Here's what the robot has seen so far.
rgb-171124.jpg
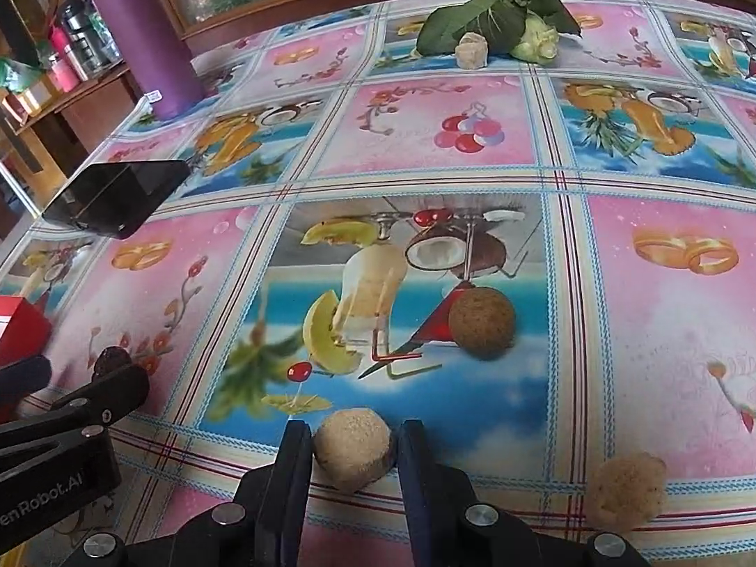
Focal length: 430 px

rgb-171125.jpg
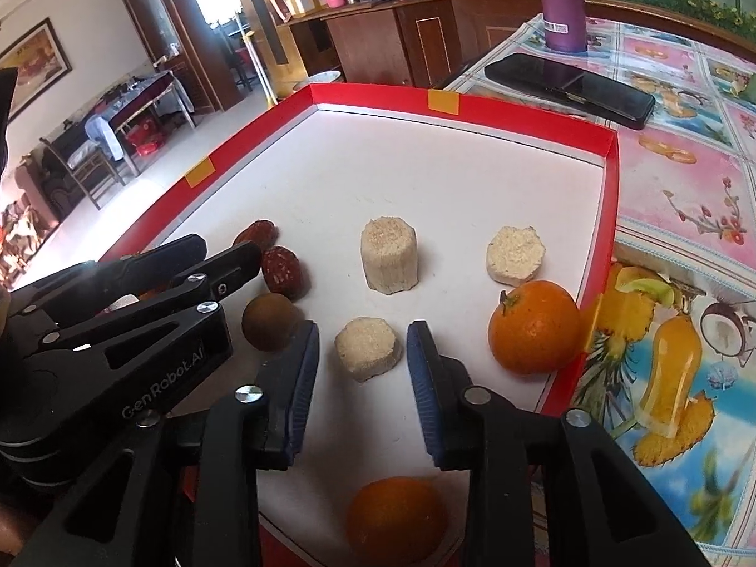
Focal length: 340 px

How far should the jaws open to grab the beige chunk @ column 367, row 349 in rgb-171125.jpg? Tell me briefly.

About 2.4 cm across.

